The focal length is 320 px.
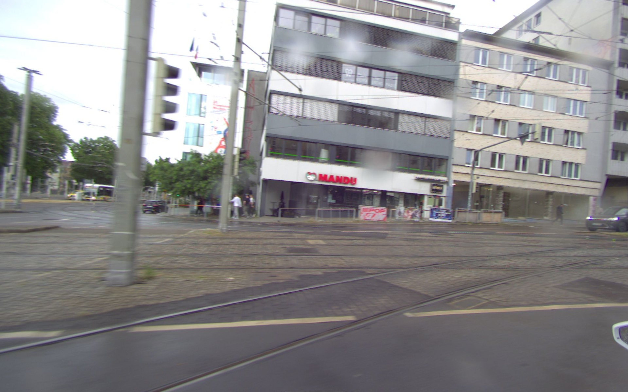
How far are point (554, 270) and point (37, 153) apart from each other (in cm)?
8826

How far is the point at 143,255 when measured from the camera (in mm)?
7112

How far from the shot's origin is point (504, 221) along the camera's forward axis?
79.6 ft

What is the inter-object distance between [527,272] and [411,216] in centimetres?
1628

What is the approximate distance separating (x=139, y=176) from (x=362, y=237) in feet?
26.7

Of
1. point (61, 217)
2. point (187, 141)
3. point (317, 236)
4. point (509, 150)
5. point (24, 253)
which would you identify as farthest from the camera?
point (187, 141)

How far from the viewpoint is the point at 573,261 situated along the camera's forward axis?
7917mm

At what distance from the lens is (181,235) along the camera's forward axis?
1054 centimetres

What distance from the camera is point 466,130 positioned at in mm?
26927

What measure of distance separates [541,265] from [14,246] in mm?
12219

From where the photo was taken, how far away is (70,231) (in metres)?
10.8

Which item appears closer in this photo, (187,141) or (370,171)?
(370,171)

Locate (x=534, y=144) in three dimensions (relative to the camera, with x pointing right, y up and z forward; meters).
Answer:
(19.49, 4.61, 28.73)

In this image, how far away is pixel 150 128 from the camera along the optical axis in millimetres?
4836

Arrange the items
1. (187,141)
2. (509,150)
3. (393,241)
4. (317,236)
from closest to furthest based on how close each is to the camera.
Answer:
(393,241), (317,236), (509,150), (187,141)

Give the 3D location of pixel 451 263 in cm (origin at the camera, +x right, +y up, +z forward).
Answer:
(299, -139, 714)

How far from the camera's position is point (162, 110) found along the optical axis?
195 inches

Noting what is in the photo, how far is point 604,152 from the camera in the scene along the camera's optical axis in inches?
1159

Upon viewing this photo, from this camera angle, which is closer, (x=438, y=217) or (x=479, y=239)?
(x=479, y=239)

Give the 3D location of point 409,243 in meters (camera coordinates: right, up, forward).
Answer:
(2.93, -1.38, 10.19)

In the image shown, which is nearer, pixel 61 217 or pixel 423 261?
pixel 423 261

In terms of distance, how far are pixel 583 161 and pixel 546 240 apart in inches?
947

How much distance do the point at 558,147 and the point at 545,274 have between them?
1139 inches
